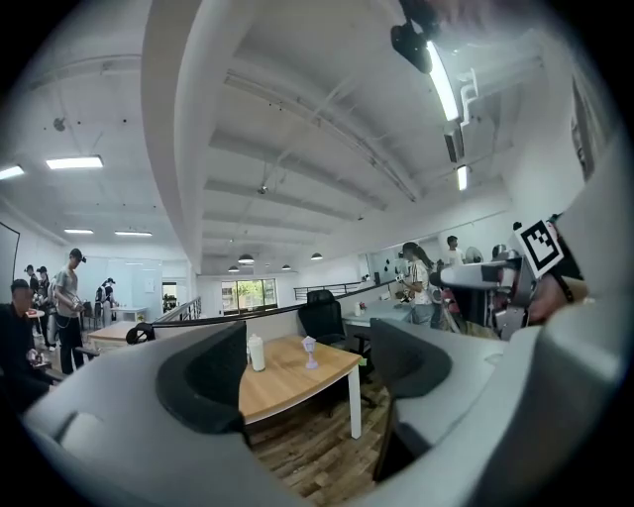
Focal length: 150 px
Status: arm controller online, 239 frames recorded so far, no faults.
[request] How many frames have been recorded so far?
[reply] 239 frames
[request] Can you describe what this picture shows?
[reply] A wide-angle view of a bright, white-walled room with several people standing or sitting around, and a wooden-topped table in front holding a white bottle and a small purple object.
[request] Is the spot at (391, 292) out past 5 metres from the camera?
[reply] no
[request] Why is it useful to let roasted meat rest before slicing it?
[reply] Resting helps the meat hold on to its juices, so it stays moister when cut.
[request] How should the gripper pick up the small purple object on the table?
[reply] Close gently around its narrow middle and lift it straight up so it doesn't tip over.
[request] Estimate depth: the spot at (438, 243).
[reply] 4.21 metres
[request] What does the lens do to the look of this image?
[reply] It gives a strong fisheye effect, with curved lines and dark corners.
[request] How far from the camera would you say the bottle at pixel (258, 353) is?
[reply] 0.74 metres
[request] Is the spot at (288, 130) farther from the camera than the spot at (382, 158), or is it the other way around?
[reply] the spot at (382, 158)
